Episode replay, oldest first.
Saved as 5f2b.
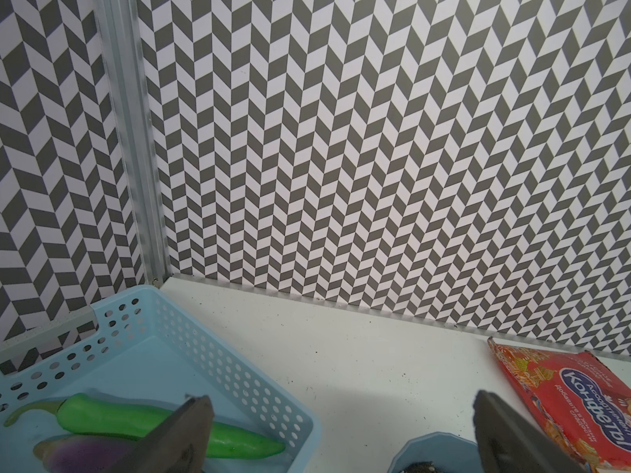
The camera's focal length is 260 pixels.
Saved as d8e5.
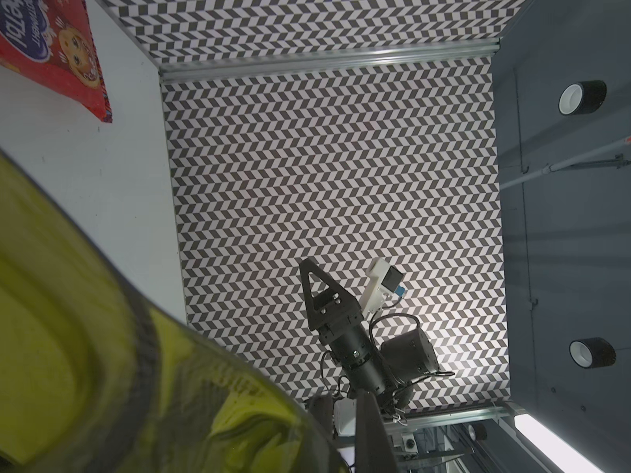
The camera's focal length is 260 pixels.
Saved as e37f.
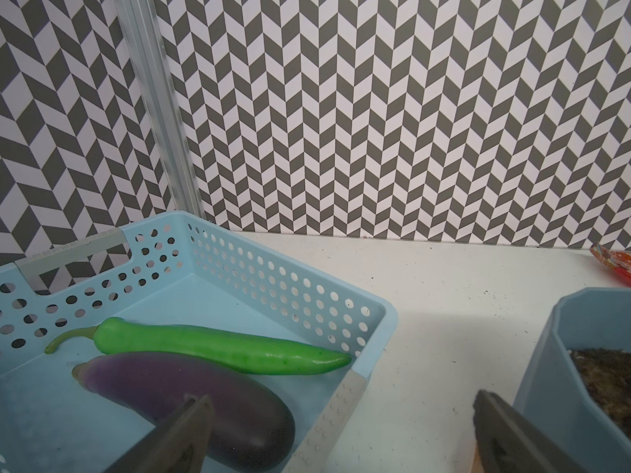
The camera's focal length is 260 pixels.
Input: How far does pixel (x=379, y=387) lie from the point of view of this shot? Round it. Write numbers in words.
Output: Twenty-three centimetres.
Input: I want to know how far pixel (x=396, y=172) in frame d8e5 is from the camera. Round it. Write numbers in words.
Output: Seventy-nine centimetres.
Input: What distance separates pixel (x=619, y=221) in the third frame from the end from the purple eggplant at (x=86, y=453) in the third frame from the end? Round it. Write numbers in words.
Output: Seventy-eight centimetres.
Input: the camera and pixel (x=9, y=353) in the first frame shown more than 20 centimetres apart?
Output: Yes.
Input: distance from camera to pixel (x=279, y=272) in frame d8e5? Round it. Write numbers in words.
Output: Eighty centimetres.
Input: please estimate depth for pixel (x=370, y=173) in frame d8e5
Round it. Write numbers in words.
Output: Seventy-nine centimetres.
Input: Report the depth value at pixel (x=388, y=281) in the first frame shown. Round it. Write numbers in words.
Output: Fifty-two centimetres.
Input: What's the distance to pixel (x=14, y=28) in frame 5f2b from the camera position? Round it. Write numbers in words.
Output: Twenty-five centimetres.
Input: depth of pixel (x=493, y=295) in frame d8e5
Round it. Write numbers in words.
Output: Seventy-eight centimetres.
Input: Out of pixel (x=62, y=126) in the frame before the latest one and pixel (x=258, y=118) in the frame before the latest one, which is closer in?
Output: Pixel (x=62, y=126) in the frame before the latest one.
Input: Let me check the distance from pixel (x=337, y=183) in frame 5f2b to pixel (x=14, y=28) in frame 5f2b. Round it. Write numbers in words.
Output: Thirty-eight centimetres.
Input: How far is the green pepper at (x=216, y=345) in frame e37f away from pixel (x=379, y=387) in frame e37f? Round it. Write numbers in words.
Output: Fifteen centimetres.
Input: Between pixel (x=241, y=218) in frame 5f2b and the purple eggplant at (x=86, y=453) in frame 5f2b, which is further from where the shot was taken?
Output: Pixel (x=241, y=218) in frame 5f2b.
